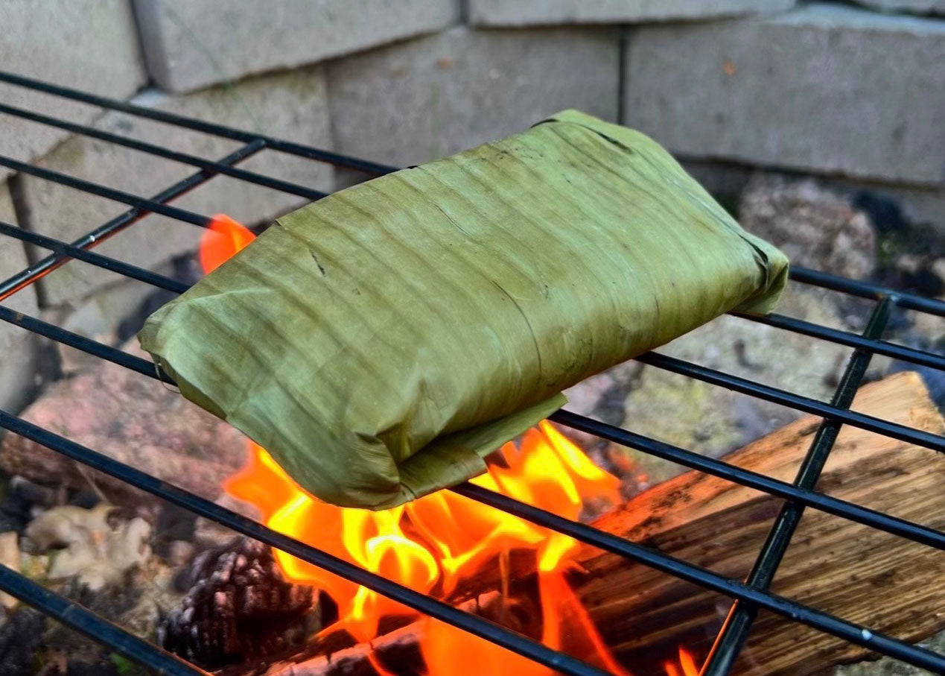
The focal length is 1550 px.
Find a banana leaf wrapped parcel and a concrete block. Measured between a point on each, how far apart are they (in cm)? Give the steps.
Banana leaf wrapped parcel: pixel (456, 305), depth ≈ 48.0 cm
Concrete block: pixel (154, 174), depth ≈ 74.1 cm
Offset in the image plane ≈ 16.2 cm
Depth offset = 74.1 − 48.0 = 26.1 cm
Straight-line distance = √(offset in the image plane² + depth offset²) = √(16.2² + 26.1²) = 30.7 cm
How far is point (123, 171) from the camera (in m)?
0.726
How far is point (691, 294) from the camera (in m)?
0.504
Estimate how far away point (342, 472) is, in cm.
46.0
